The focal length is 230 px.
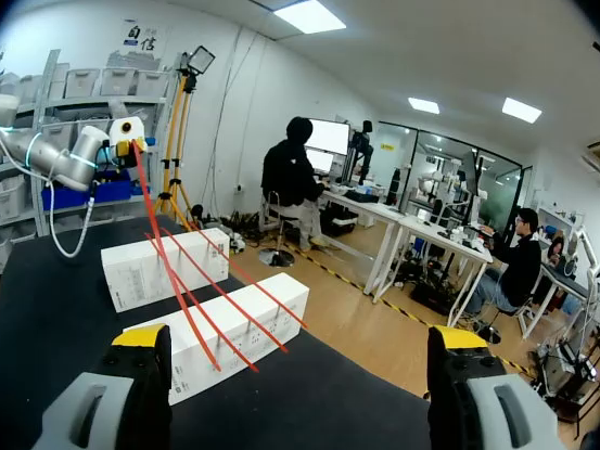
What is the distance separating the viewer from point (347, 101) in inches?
168.21

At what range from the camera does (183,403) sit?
210 mm

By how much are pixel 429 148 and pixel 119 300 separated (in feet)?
20.435

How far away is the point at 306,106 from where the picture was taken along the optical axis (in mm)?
3465

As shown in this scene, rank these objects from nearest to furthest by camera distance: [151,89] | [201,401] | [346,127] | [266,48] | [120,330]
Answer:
[201,401] < [120,330] < [151,89] < [346,127] < [266,48]

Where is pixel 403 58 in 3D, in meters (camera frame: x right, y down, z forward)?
(1.330, -2.177, 2.157)

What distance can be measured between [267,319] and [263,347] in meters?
0.065

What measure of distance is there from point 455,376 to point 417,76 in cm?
376.7

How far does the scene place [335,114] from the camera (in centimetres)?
412.0

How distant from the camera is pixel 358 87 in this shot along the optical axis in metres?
3.972

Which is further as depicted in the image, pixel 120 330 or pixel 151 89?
pixel 151 89

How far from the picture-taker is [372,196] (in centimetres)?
196.5

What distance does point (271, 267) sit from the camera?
6.933ft

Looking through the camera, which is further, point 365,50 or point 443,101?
point 443,101

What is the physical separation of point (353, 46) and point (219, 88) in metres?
1.799

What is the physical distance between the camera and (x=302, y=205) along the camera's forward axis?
201.9 centimetres

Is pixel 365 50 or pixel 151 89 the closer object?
pixel 151 89

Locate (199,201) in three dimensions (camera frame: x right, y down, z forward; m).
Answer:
(-1.239, -0.298, 2.618)

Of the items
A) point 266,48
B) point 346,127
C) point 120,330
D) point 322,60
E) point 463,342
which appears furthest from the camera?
point 322,60

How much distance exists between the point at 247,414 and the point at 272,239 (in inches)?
97.87

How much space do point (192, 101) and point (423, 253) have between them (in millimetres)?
3322

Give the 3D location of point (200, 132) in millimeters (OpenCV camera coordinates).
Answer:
(-1142, -1064, 2303)

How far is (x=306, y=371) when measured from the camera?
31.8cm
